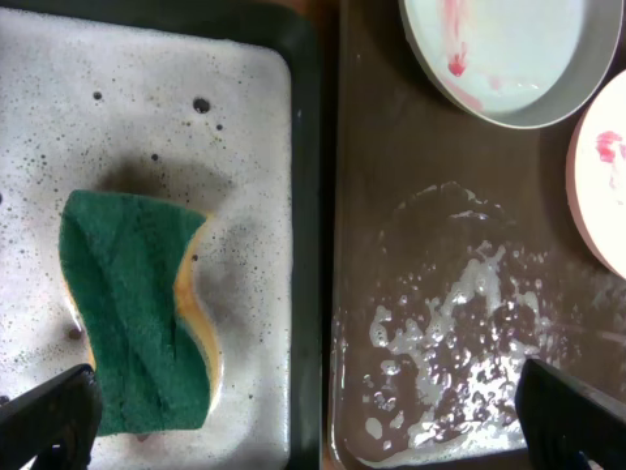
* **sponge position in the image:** [142, 307]
